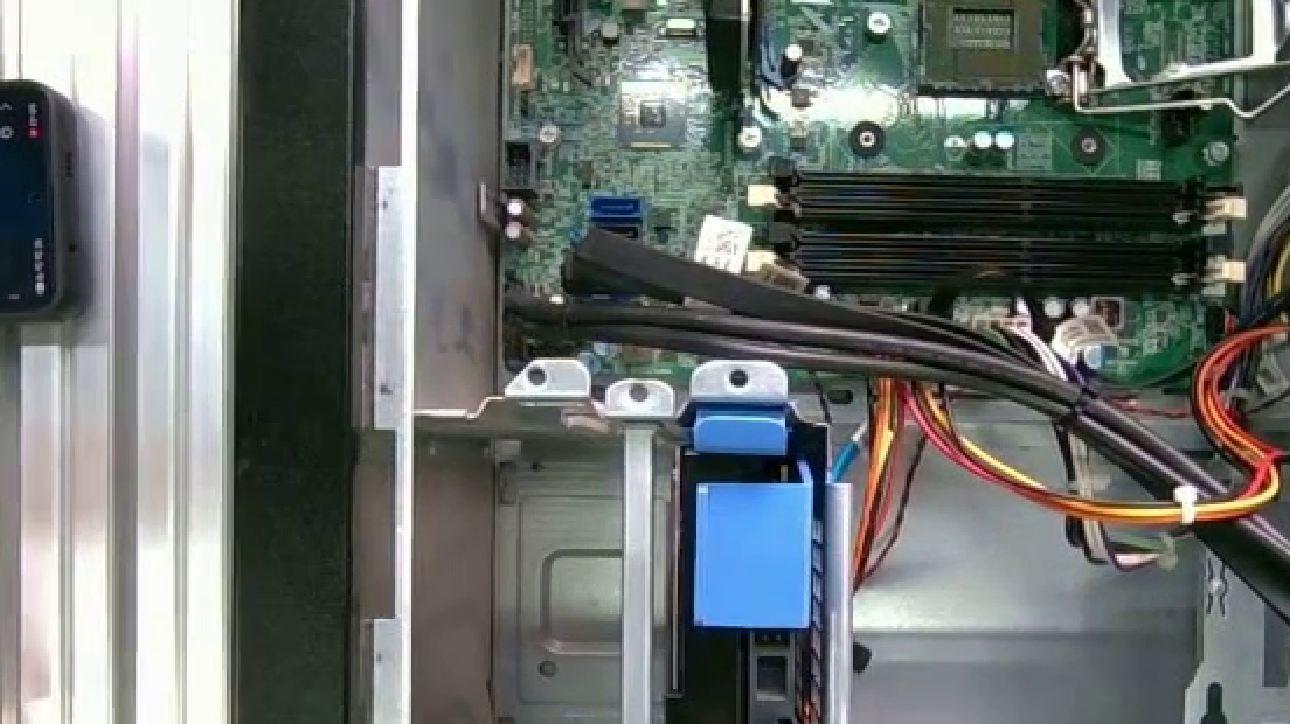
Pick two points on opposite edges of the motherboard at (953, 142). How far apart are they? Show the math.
True size ≈ 24.3 cm
Opposite edges: (505, 138), (1232, 145)
Size in pixels = sqrt((1232 - 505)^2 + (145 - 138)^2) = 727 px
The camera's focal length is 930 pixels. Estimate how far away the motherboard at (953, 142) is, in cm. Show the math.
Depth = focal length * true size / size in pixels = 930 * 24.3 / 727 = 31.1 cm
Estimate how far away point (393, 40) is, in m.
0.154
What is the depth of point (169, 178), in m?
0.317
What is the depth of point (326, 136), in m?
0.149
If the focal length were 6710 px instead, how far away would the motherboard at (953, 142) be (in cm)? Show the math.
Depth = focal length * true size / size in pixels = 6710 * 24.3 / 727 = 224.3 cm
